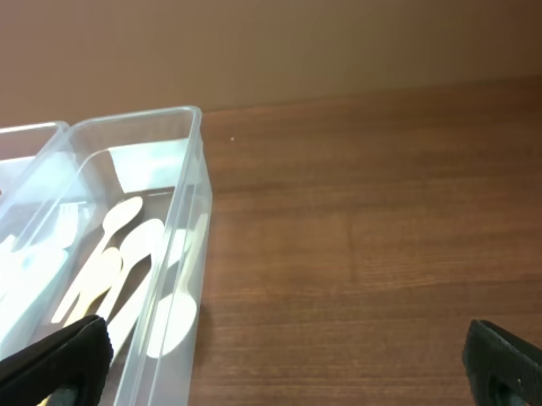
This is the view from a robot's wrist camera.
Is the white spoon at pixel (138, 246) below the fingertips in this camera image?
No.
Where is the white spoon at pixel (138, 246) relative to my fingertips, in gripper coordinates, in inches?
5.5 in to the left, then 4.3 in down, then 8.7 in forward.
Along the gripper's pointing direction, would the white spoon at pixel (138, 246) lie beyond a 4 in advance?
Yes.
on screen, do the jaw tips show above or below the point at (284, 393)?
Above.
